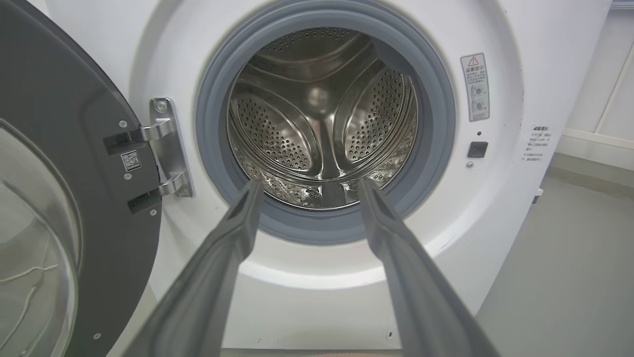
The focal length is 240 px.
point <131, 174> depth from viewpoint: 28 cm.
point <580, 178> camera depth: 119 cm.
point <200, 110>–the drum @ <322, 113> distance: 44 cm.
